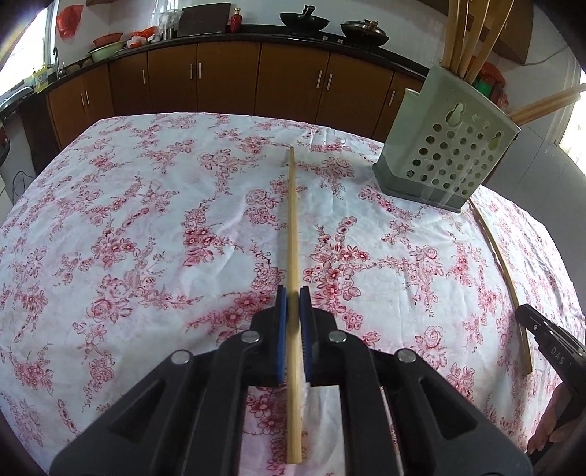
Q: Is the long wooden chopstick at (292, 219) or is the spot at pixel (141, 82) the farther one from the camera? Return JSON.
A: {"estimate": "spot at pixel (141, 82)"}
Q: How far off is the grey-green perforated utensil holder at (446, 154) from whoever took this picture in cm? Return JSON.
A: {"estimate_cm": 17}
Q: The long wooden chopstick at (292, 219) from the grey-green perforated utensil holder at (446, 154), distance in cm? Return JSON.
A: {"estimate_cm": 17}
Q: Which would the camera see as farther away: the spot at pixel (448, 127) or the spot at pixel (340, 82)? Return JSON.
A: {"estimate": "spot at pixel (340, 82)"}
